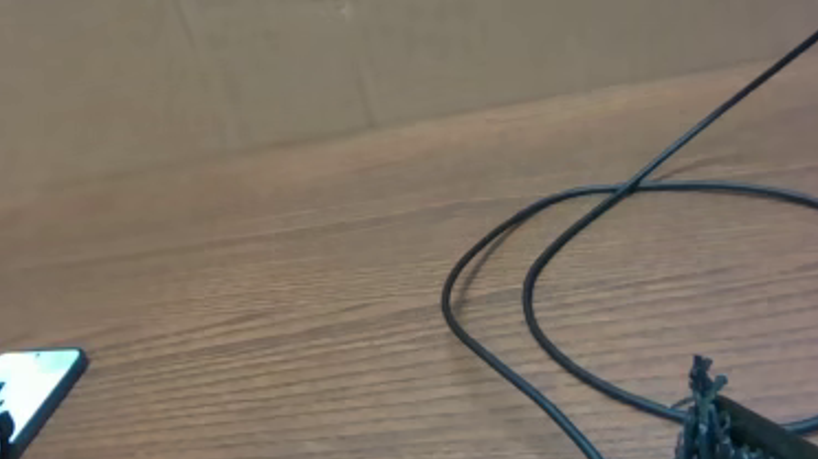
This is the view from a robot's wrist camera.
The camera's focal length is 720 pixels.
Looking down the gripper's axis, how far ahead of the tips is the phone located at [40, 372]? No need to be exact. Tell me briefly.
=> About 28 centimetres, forward only.
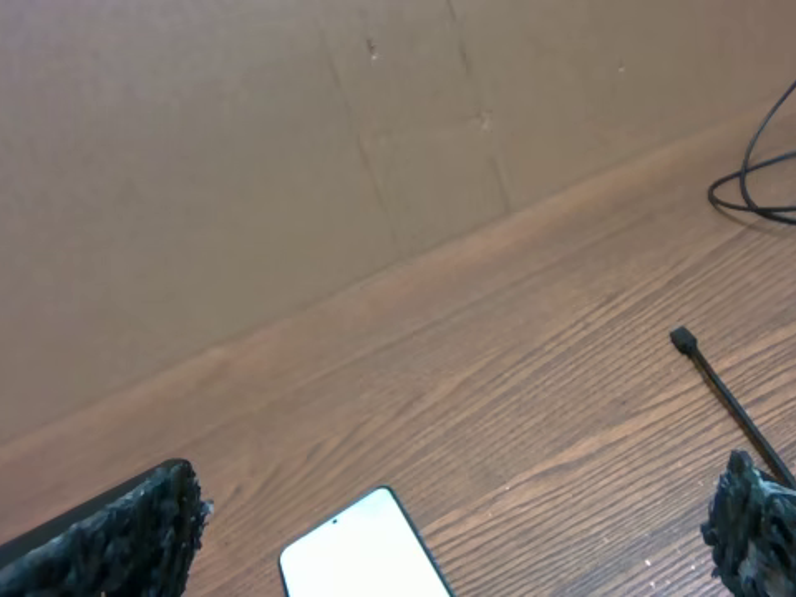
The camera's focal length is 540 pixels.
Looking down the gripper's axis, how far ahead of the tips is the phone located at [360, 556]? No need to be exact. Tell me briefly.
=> About 13 centimetres, forward only.
